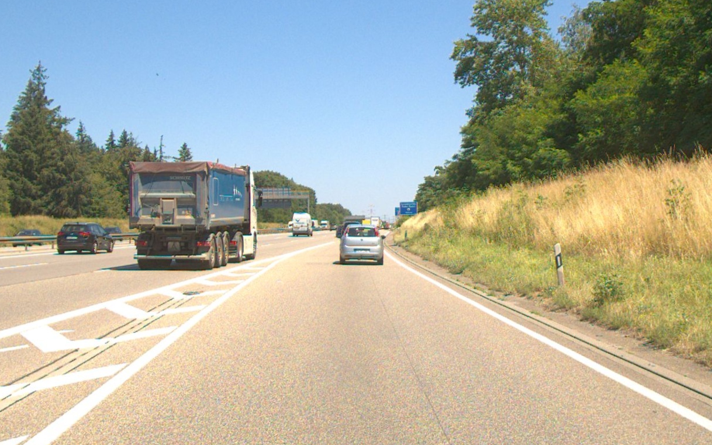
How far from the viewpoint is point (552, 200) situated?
95.9ft

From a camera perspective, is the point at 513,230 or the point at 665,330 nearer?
the point at 665,330

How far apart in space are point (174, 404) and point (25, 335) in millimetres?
5162

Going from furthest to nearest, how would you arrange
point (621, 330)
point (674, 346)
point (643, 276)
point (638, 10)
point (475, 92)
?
point (475, 92) → point (638, 10) → point (643, 276) → point (621, 330) → point (674, 346)

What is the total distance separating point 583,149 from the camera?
4365 centimetres

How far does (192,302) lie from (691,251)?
8645 mm

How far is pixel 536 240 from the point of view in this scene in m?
27.0

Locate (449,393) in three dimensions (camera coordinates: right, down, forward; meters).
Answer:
(0.82, 1.44, 8.32)

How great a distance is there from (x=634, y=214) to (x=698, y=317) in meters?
8.12

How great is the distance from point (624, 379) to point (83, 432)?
5078mm

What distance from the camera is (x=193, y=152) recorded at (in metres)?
28.7

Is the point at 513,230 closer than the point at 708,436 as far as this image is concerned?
No

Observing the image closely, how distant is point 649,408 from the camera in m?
7.70

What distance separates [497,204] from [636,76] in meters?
7.17

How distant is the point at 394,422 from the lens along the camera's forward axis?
7.11 m

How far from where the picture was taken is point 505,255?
26.1 meters

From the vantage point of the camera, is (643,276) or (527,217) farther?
(527,217)

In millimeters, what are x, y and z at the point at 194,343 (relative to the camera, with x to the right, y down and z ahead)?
(-1951, 1400, 11467)

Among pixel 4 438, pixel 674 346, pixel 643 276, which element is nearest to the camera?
pixel 4 438

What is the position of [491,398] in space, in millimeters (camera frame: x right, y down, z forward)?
(1151, 1426, 8027)

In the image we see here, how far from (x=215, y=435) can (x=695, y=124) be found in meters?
26.7

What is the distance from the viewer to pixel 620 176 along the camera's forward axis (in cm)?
2543

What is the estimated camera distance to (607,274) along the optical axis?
15.7m
